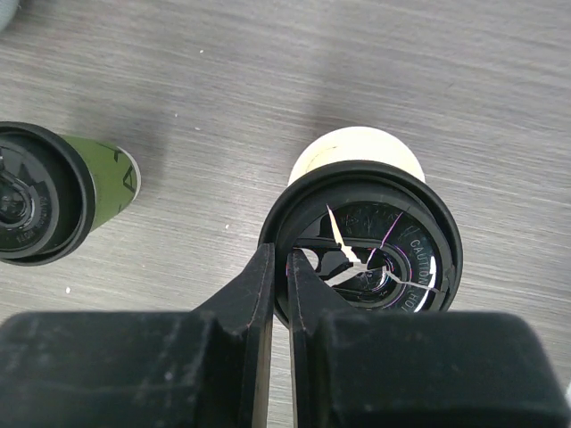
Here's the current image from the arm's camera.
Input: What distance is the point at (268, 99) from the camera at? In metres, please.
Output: 0.30 m.
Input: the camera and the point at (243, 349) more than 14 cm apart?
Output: No.
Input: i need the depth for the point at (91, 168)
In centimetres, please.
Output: 22 cm.
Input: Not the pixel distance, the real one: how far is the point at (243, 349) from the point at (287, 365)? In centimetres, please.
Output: 33 cm.
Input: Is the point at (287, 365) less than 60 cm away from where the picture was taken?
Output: Yes.
